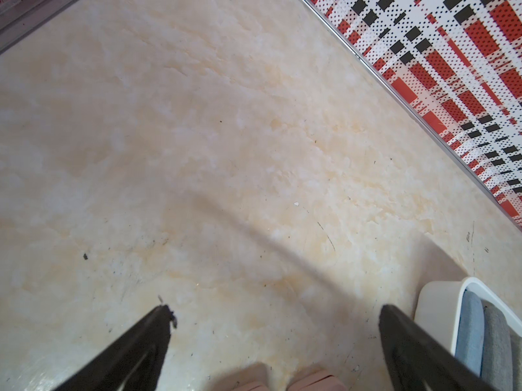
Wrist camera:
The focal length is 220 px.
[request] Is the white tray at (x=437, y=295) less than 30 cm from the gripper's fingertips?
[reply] no
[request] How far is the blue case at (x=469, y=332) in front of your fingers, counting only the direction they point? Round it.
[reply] Approximately 12 cm.
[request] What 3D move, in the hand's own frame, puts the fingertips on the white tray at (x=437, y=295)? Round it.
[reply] 25 cm right, 19 cm down, 17 cm forward.
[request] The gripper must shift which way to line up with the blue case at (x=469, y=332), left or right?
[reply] right
